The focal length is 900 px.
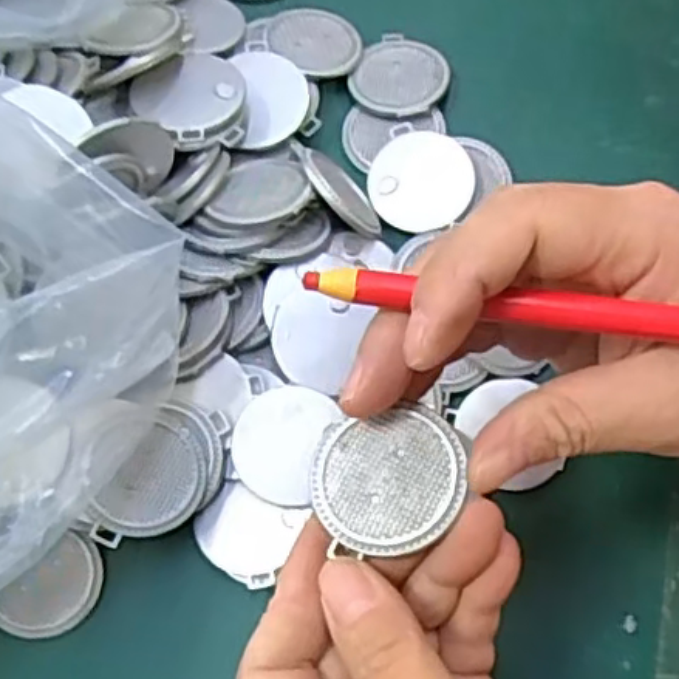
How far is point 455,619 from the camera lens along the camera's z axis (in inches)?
9.00

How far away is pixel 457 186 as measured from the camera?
0.354 m

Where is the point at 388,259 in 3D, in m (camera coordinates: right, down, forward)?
(0.019, -0.030, 0.342)

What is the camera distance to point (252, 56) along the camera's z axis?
366 mm

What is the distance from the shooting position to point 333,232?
33.8cm

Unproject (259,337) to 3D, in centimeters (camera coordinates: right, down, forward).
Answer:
(-2.8, 0.0, 32.6)

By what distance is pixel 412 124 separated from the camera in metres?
0.364

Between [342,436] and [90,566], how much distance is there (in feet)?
0.395

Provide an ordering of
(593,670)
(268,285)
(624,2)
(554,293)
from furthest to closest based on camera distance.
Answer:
(624,2) > (268,285) > (593,670) > (554,293)

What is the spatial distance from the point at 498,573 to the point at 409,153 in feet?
0.614

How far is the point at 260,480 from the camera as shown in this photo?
0.301 meters

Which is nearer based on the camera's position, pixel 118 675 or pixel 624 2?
pixel 118 675

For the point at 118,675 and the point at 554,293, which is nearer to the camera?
the point at 554,293

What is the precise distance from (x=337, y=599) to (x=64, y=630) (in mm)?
130

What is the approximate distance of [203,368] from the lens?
318 millimetres

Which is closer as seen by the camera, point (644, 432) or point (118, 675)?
point (644, 432)

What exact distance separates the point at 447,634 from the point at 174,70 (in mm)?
230

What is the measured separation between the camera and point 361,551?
0.733 feet

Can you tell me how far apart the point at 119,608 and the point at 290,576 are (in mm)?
109

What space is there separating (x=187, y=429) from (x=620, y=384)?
0.488 ft

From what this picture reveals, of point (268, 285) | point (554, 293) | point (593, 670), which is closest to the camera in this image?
point (554, 293)

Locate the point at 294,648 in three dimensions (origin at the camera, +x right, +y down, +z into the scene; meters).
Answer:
(-0.011, 0.076, 0.215)

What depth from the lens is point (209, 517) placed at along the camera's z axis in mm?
308
